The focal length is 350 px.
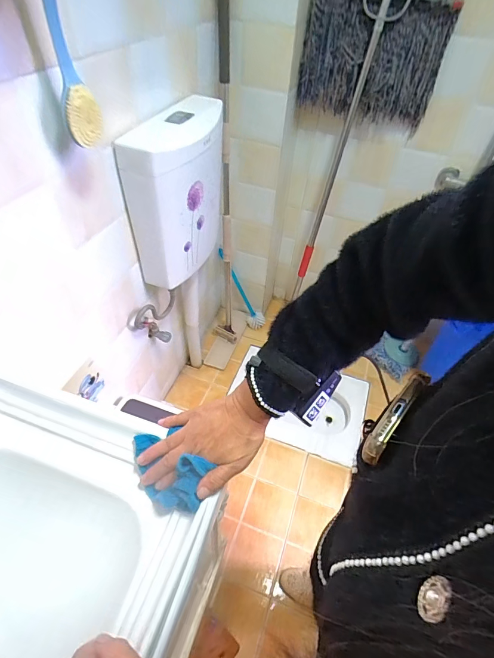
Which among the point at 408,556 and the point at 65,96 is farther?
the point at 65,96

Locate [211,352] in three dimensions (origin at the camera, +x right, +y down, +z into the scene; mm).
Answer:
(-166, 110, 1657)

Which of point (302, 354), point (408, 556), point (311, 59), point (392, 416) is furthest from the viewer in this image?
point (311, 59)

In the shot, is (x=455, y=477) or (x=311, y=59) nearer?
(x=455, y=477)

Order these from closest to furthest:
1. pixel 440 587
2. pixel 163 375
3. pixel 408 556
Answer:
pixel 440 587 → pixel 408 556 → pixel 163 375

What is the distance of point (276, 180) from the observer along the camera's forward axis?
1377 mm

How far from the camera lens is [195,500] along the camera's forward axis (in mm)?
389

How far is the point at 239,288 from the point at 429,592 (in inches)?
64.16

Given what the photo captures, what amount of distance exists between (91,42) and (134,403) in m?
0.95

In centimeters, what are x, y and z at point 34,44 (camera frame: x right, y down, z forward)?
(-31.8, -42.5, 53.0)

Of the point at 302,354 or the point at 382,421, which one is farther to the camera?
the point at 302,354

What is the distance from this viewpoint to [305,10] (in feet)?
3.53

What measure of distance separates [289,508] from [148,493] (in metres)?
0.93

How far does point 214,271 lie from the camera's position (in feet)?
5.50

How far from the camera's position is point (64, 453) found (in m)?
0.47

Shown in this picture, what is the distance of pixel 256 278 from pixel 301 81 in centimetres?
78.6

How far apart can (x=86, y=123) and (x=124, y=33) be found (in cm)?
42.3

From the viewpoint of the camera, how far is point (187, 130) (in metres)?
1.05

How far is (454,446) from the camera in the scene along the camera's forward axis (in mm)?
173

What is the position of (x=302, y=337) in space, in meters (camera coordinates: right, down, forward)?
(0.056, 0.009, 0.356)

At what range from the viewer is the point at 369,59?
1100mm

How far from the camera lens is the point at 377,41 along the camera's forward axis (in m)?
1.05

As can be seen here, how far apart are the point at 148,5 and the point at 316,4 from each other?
0.62m
